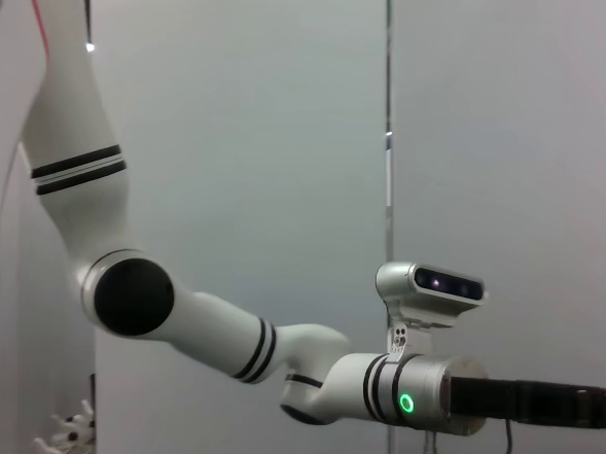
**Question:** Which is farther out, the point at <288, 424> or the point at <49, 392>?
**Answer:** point at <49, 392>

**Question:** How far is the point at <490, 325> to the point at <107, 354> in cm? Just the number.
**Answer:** 50.7

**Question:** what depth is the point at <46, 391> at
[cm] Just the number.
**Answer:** 283.1

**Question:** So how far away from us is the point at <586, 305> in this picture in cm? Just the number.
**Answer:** 77.3

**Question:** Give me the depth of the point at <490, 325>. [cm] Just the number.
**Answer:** 78.9

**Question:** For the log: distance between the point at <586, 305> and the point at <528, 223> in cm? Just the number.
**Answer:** 12.2

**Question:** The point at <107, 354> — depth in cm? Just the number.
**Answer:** 85.3

